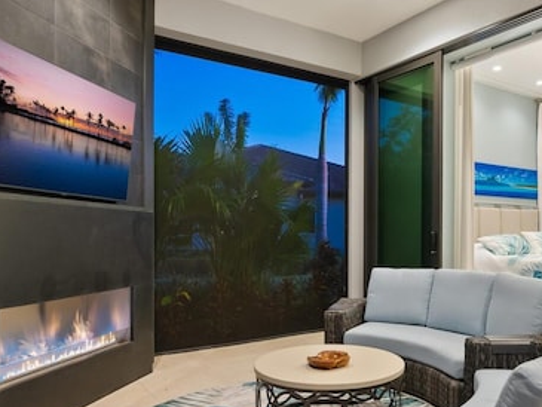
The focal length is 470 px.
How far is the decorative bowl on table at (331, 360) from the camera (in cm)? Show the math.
Edges: (307, 360), (350, 360)
Real span ≈ 22.7 cm
Span in pixels = 350 − 307 = 43 px
Distance from the camera = focal length × real span ÷ span in pixels = 470 × 22.7 ÷ 43 = 248.1 cm
